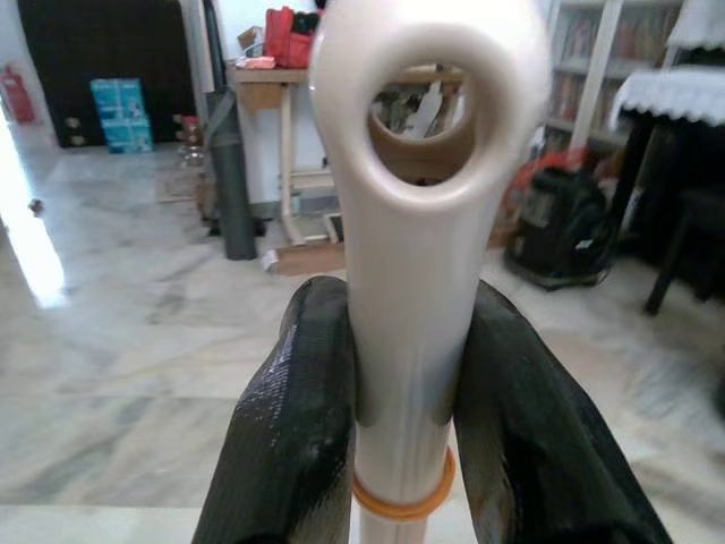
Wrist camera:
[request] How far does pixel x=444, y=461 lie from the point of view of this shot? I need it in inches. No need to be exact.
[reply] That's 4 inches.
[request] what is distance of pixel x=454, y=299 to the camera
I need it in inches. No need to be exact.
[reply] That's 3 inches.
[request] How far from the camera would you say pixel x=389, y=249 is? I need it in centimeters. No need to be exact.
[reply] Its depth is about 6 centimeters.
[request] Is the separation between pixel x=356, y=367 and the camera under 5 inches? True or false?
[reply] true
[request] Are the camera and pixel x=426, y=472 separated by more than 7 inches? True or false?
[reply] false
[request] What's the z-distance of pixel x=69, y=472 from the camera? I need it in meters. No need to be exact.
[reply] About 0.94 meters.
